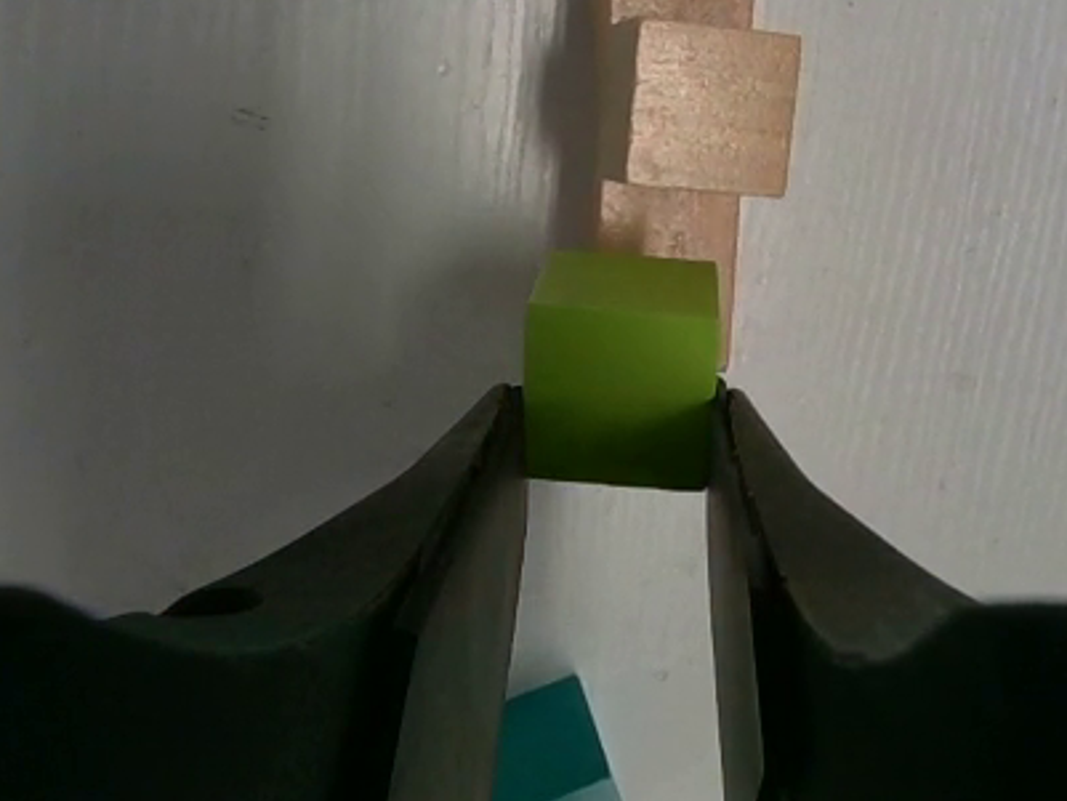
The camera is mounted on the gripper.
Set the gripper width for the lime-green cube @ column 623, row 331: how wide is it? Tell me briefly.
0.025 m or so.

I need the actual distance from the teal block @ column 552, row 786 to the lime-green cube @ column 623, row 331, not the on-screen one. Tell me briefly.
Around 0.102 m, point to point.

How far from the camera would you say the lime-green cube @ column 623, row 331 is? Tell me briefly.
Estimated at 0.132 m.

